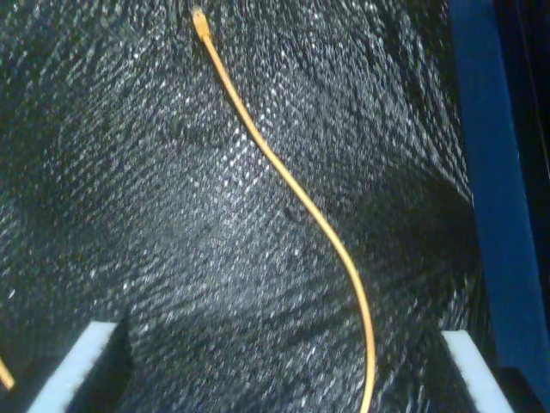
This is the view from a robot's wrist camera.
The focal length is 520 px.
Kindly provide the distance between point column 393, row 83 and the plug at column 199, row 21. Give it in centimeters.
It comes to 19.8 centimeters.

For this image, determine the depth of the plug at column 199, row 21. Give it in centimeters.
It's roughly 51.0 centimeters from the lens.

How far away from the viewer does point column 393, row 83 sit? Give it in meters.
It's roughly 0.517 meters from the lens.

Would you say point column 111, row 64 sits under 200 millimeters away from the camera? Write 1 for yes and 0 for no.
0

